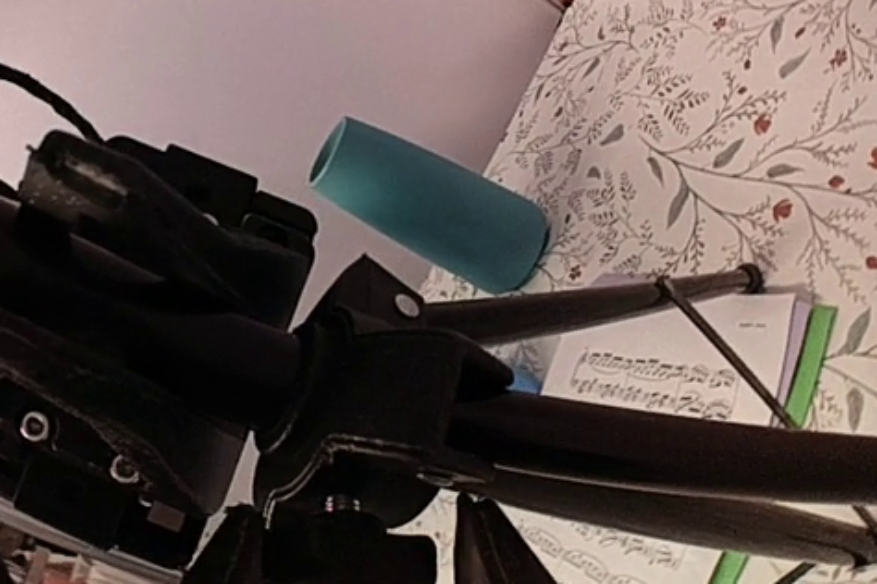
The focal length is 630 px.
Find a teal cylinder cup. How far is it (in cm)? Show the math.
Location: (456, 219)
Edge pixels: (407, 248), (452, 161)
Size in pixels = sqrt((452 - 407)^2 + (248 - 161)^2) = 98 px
Physical size ≈ 8.8 cm
Depth = focal length * physical size / size in pixels = 630 * 8.8 / 98 = 56.6 cm
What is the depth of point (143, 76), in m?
0.73
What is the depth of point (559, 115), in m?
0.65
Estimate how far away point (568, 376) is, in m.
0.45
